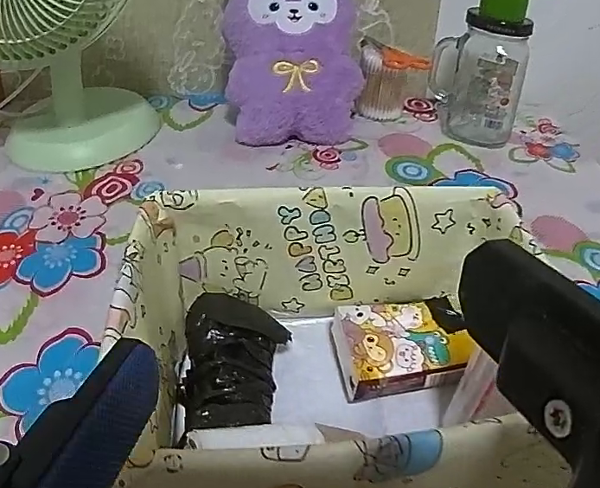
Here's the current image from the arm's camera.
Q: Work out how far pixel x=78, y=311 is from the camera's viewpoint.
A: around 33.3cm
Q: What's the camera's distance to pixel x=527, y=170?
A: around 50.6cm
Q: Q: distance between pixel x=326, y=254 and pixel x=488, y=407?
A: around 12.2cm
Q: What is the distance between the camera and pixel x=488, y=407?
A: around 21.3cm
